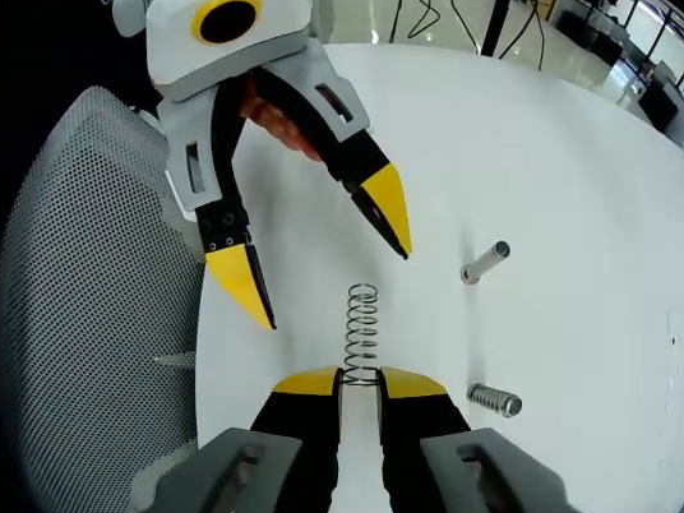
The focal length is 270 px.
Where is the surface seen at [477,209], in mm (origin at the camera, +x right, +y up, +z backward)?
(129, 45, -233)

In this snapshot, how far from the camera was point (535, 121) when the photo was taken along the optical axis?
0.280 metres

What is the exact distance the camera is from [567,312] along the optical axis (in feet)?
0.621

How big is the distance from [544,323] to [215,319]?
0.285m

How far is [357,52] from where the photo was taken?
340 millimetres

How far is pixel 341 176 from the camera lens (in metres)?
0.131

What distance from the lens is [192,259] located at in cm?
23.7

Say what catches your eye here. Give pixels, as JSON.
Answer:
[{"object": "spring", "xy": [364, 329]}, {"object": "mesh chair", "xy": [72, 297]}]

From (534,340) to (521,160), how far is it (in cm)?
20.7

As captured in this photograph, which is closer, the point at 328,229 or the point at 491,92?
the point at 328,229

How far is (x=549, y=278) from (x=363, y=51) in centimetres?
40.7

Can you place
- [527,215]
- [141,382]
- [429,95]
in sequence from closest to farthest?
[141,382], [527,215], [429,95]

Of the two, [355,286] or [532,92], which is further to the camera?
[532,92]

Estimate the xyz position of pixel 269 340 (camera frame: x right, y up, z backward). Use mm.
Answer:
(-55, -63, -194)

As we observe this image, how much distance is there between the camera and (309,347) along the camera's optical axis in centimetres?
19.1

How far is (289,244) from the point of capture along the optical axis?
0.225 metres

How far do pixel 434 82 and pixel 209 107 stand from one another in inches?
13.07

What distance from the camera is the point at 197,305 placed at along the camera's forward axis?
0.783 feet
